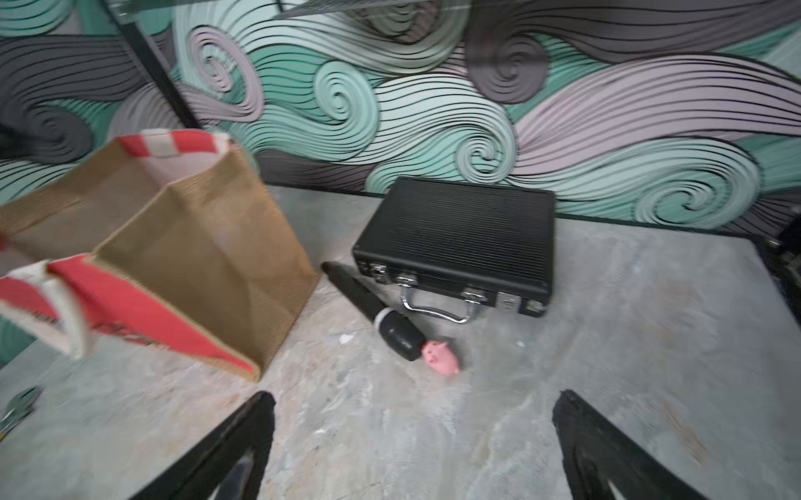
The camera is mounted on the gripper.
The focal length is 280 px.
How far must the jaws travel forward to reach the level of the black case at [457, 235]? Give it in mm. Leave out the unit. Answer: 344
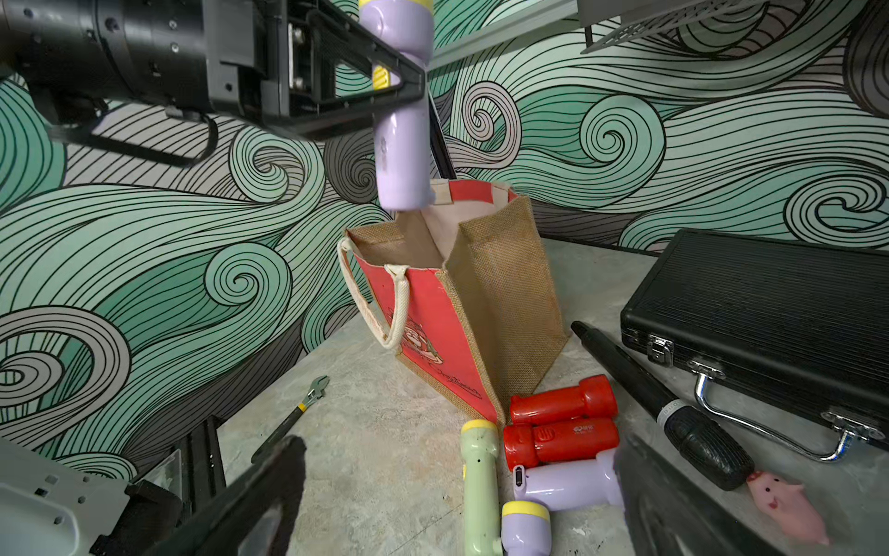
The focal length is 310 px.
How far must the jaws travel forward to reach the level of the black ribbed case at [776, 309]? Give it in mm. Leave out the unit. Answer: 227
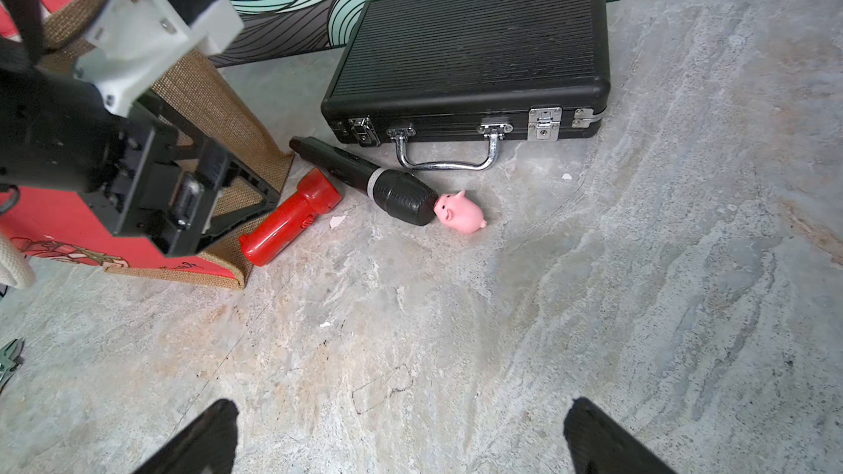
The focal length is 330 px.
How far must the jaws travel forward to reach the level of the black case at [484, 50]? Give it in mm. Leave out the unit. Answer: 335
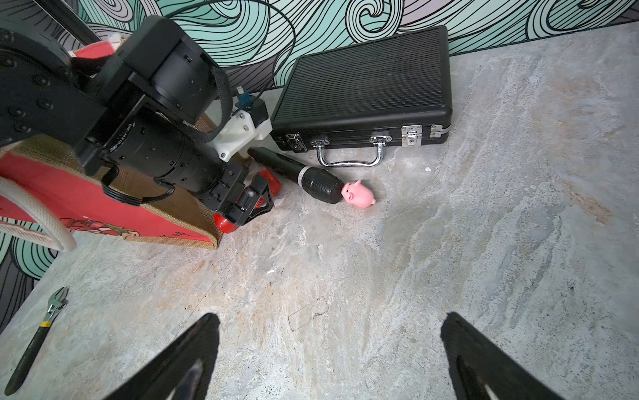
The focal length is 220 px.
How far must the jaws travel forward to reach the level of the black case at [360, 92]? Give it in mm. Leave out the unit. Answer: 347
